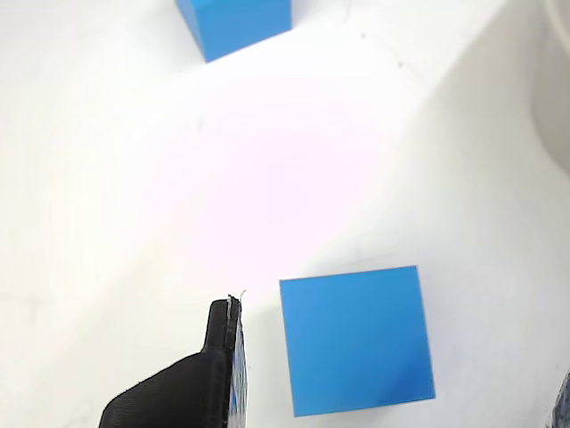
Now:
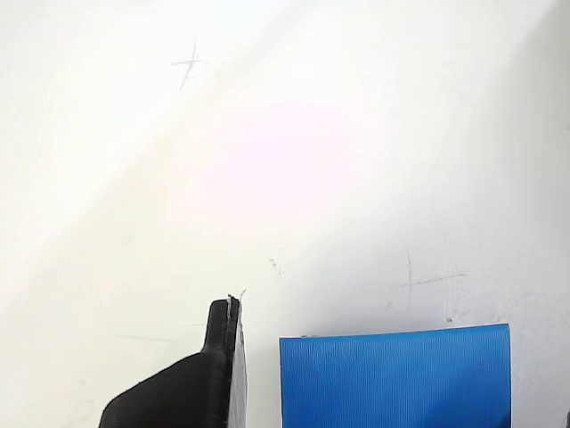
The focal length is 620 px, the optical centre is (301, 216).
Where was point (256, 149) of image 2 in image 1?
[242, 189]
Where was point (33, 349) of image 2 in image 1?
[94, 334]
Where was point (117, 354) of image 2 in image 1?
[157, 331]
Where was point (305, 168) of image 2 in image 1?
[275, 199]
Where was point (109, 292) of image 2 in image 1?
[149, 290]
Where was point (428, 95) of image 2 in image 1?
[355, 145]
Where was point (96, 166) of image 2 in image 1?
[133, 206]
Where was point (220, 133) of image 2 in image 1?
[218, 180]
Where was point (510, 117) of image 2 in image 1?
[412, 154]
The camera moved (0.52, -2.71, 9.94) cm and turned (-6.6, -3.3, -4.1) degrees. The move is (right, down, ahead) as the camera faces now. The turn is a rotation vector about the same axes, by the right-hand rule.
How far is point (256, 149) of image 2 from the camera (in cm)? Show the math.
Same point in image 1: (242, 189)
Lens distortion: small
Corrected for the turn = (242, 189) rotated by (6.6, 3.3, 4.1) degrees = (282, 114)
Disparity in y = 114 − 149 = -35 px
Pixels from centre = 114 − 216 = -102 px
Depth = (focal length × move down − pixels from centre × move ahead) / disparity = (620 × (-2.71) − (-102) × 9.94) / (-35) = (-1680.2 − (-1013.88)) / (-35) = -666.32 / (-35) = 19.0 cm
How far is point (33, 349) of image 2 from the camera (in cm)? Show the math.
Same point in image 1: (94, 334)
Lens distortion: too large to triangulate
Estimated depth ≈ 18.6 cm
